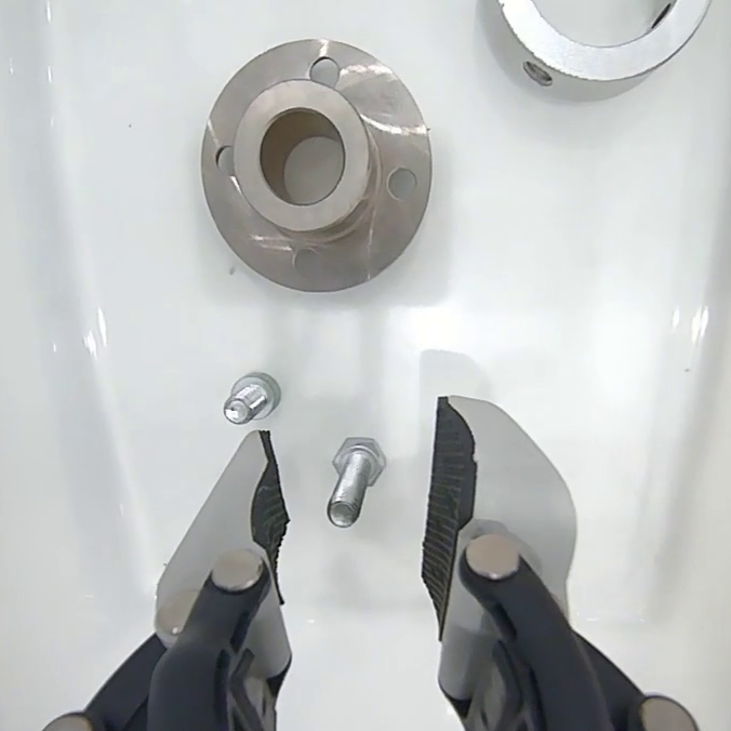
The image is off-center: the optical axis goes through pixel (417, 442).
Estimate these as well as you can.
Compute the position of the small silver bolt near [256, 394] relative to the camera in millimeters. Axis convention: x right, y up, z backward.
(-38, 12, -141)
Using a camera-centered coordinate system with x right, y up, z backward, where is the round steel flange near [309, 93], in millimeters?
(-18, 72, -106)
